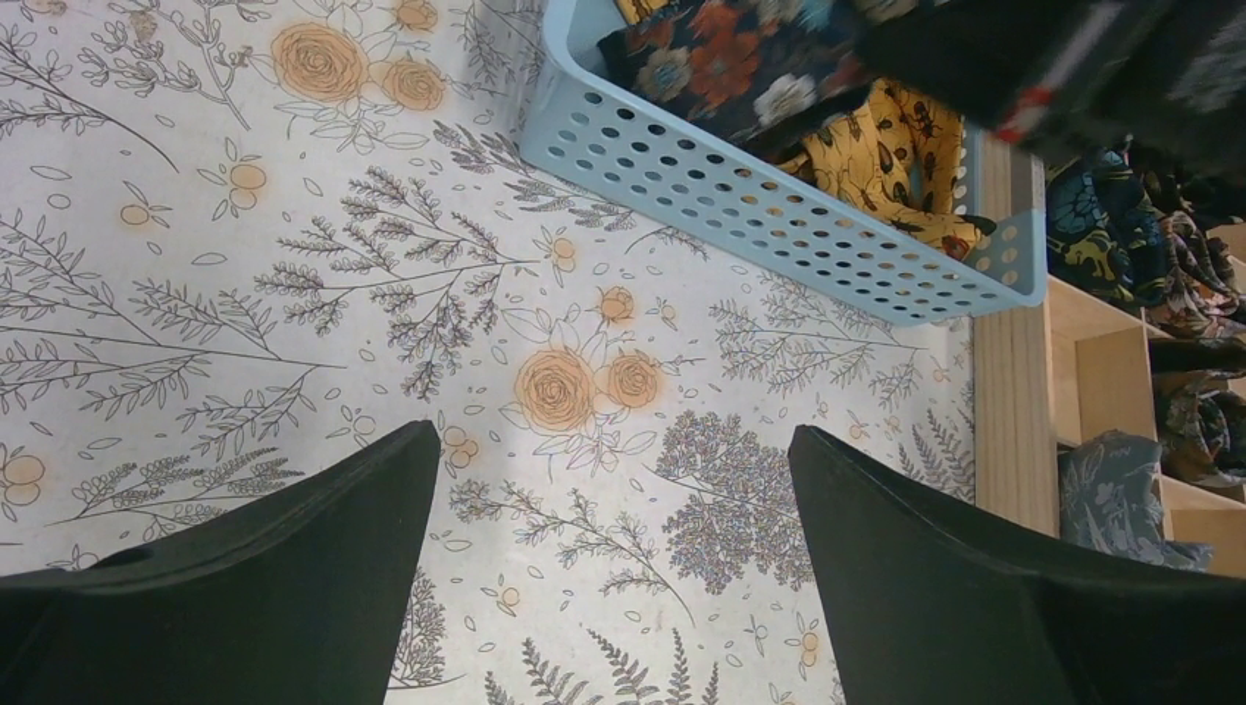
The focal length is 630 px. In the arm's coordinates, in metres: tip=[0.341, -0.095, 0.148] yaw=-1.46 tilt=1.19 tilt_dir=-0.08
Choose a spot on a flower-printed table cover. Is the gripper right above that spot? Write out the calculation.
Flower-printed table cover: at (300, 268)
Where the gripper would land: (478, 483)
Error right in the picture ≈ -0.080 m
Error up in the picture ≈ 0.084 m
Picture right, in the arm's axes = (cos(yaw), sin(yaw)) = (cos(-1.46), sin(-1.46)) = (0.111, -0.994)
Picture up, in the arm's axes = (-sin(yaw), cos(yaw)) = (0.994, 0.111)
Move = error right × picture right + error up × picture up = -0.080 × (0.111, -0.994) + 0.084 × (0.994, 0.111) = (0.075, 0.089) m
Goal = tip + move = (0.341, -0.095) + (0.075, 0.089) = (0.416, -0.006) m
Length of the move = √(0.075² + 0.089²) = 0.116 m
Lined up (within 0.02 m)? 0.116 ≥ 0.02, so no
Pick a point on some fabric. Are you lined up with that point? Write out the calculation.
Fabric: at (1110, 470)
Where the gripper would land: (478, 483)
Error right in the picture ≈ 0.325 m
Error up in the picture ≈ 0.014 m
Picture right, in the arm's axes = (cos(yaw), sin(yaw)) = (cos(-1.46), sin(-1.46)) = (0.111, -0.994)
Picture up, in the arm's axes = (-sin(yaw), cos(yaw)) = (0.994, 0.111)
Move = error right × picture right + error up × picture up = 0.325 × (0.111, -0.994) + 0.014 × (0.994, 0.111) = (0.050, -0.321) m
Goal = tip + move = (0.341, -0.095) + (0.050, -0.321) = (0.391, -0.416) m
Length of the move = √(0.050² + (-0.321)²) = 0.325 m
Lined up (within 0.02 m)? 0.325 ≥ 0.02, so no
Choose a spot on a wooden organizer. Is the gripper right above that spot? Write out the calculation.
Wooden organizer: at (1032, 348)
Where the gripper would land: (478, 483)
Error right in the picture ≈ 0.337 m
Error up in the picture ≈ 0.096 m
Picture right, in the arm's axes = (cos(yaw), sin(yaw)) = (cos(-1.46), sin(-1.46)) = (0.111, -0.994)
Picture up, in the arm's axes = (-sin(yaw), cos(yaw)) = (0.994, 0.111)
Move = error right × picture right + error up × picture up = 0.337 × (0.111, -0.994) + 0.096 × (0.994, 0.111) = (0.133, -0.324) m
Goal = tip + move = (0.341, -0.095) + (0.133, -0.324) = (0.474, -0.419) m
Length of the move = √(0.133² + (-0.324)²) = 0.350 m
Lined up (within 0.02 m)? 0.350 ≥ 0.02, so no
